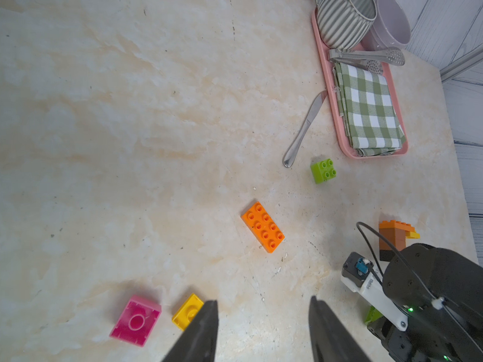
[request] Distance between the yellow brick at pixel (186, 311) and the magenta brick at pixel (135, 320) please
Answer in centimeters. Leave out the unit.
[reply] 5
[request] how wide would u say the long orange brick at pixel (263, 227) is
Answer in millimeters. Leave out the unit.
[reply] 32
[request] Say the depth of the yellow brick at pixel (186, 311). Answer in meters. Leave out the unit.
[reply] 0.22
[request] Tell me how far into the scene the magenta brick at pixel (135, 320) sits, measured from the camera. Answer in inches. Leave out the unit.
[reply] 8
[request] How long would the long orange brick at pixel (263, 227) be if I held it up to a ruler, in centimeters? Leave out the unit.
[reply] 6
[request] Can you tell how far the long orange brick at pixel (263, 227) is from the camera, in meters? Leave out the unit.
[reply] 0.28
